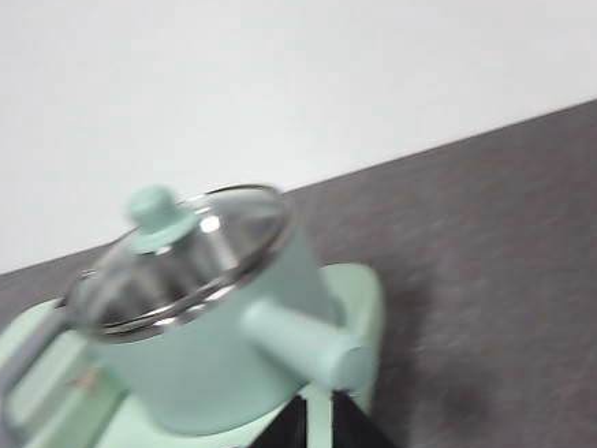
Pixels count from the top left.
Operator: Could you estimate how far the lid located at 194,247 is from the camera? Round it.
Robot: Approx. 38 centimetres
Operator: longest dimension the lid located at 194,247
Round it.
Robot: Approx. 14 centimetres
